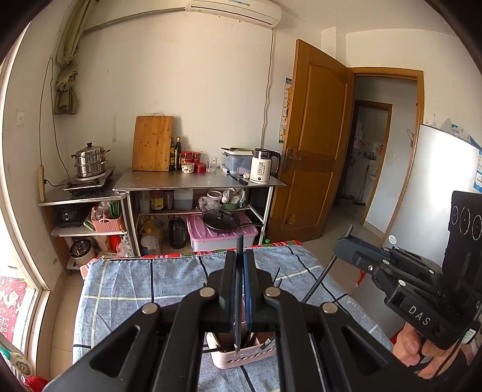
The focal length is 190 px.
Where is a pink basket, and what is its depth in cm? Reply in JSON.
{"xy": [104, 225], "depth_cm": 98.7}
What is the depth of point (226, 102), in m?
1.40
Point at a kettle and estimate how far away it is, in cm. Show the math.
Location: (260, 173)
Edges: (263, 183), (267, 149)
Size in the image = √((267 - 263)² + (183 - 149)²) = 34 px
Actual size ≈ 24.1 cm
Depth = focal length × actual size / size in the image = 190 × 24.1 / 34 = 134.7 cm
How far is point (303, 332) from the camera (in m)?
0.05
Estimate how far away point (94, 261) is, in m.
0.46
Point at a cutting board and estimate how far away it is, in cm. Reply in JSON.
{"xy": [151, 147], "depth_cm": 128.4}
